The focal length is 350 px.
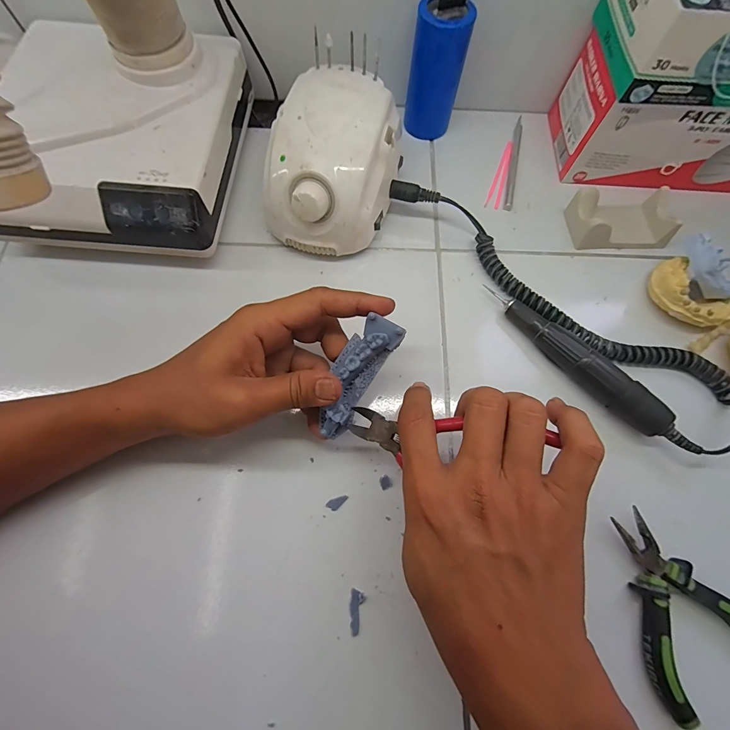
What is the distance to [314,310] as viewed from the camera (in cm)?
23.1

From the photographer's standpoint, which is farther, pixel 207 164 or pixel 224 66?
pixel 224 66

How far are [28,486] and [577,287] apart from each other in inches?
17.94

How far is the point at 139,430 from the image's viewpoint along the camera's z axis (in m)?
0.22

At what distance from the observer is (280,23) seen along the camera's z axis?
0.35 meters

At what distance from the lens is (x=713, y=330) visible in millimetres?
306

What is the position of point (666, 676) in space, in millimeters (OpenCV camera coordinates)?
(186, 192, 218)

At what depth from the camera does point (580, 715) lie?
0.480ft

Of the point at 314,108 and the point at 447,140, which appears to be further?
the point at 447,140

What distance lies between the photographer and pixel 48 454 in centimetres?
21.5

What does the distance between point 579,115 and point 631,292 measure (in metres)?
0.17

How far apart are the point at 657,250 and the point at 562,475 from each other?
284 mm

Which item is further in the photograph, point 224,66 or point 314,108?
point 224,66

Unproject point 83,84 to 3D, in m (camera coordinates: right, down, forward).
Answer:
(-0.235, -0.234, 0.295)

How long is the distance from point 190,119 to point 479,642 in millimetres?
407

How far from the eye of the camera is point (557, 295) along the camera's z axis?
12.78 inches

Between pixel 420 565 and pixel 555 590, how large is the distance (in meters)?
0.06

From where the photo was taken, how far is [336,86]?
0.959 feet

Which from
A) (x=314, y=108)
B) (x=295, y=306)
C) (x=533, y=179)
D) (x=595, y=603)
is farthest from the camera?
(x=533, y=179)

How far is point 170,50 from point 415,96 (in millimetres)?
218

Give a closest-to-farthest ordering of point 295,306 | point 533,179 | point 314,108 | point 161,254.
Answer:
point 295,306, point 314,108, point 161,254, point 533,179

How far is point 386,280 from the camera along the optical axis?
33.0 cm

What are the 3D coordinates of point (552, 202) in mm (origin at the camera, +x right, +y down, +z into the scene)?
(190, -164, 359)
